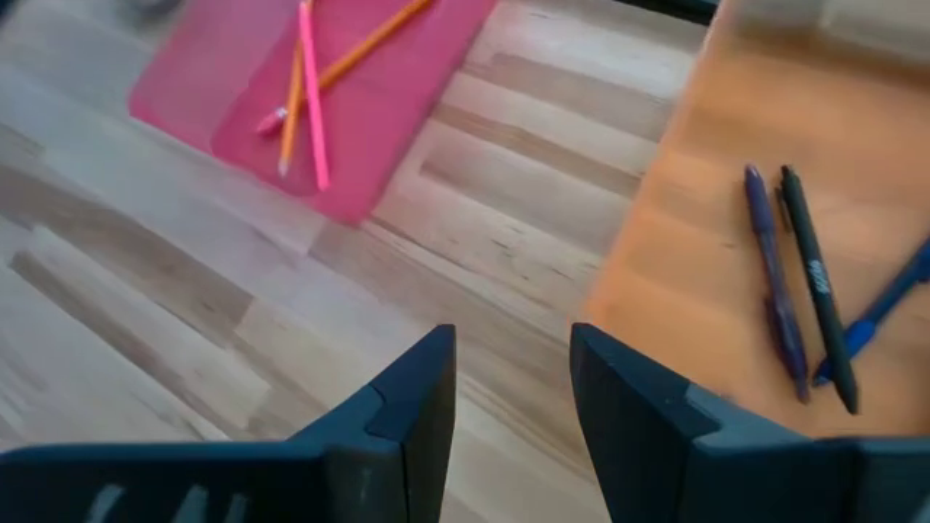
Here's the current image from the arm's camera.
- What's the distance to the pen at pixel (792, 193) from the camera position?
- Seen from the camera, the pen at pixel (792, 193) lies at a depth of 280 mm.
- You're trying to reach the pen at pixel (792, 193). Move left or right?
- From the hand's current position, the pen at pixel (792, 193) is to the right.
